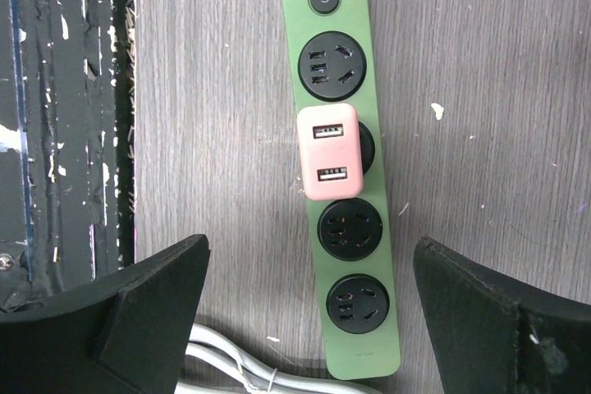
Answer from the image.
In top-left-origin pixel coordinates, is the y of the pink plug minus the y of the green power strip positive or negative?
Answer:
Negative.
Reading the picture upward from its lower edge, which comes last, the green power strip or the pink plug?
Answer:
The pink plug.
